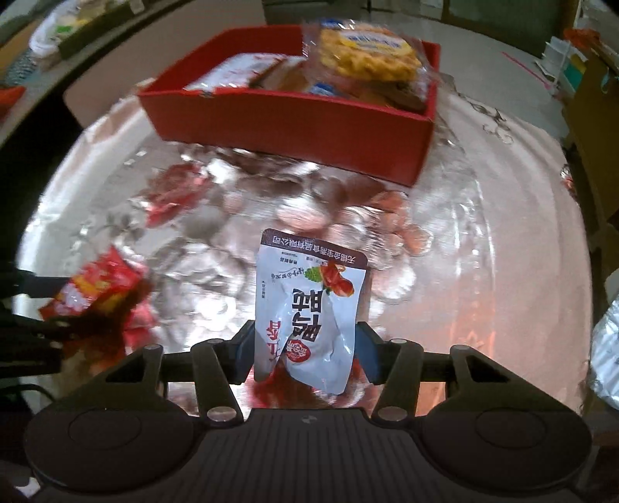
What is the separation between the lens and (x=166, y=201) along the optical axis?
0.795ft

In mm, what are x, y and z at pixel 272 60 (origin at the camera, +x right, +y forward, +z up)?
(-37, 243, 210)

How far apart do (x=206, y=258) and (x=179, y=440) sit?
180mm

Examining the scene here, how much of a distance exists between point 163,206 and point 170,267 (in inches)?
2.64

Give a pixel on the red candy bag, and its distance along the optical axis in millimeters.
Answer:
(97,286), 187 millimeters

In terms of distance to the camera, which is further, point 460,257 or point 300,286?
point 460,257

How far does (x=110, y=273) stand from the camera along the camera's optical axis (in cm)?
19.9

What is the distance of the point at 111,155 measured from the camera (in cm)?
29.3

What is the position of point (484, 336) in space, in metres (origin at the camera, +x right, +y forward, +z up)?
(0.122, 0.168, -0.050)

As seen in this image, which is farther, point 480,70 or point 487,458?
point 480,70

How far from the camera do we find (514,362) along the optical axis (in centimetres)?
15.7

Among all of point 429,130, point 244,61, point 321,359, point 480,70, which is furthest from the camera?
point 480,70

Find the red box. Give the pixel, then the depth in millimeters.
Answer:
(294,128), 213 millimeters

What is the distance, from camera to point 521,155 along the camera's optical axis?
23.6 cm

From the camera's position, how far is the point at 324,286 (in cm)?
14.8

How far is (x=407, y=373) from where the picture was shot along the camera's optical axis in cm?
7.4

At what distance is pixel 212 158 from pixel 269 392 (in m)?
0.217

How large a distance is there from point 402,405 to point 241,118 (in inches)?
9.47

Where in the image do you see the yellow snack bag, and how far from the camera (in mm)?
(368, 50), 163 mm

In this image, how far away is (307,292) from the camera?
146 millimetres

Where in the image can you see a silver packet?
(607,348)

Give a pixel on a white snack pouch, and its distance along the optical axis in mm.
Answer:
(310,310), 143 mm
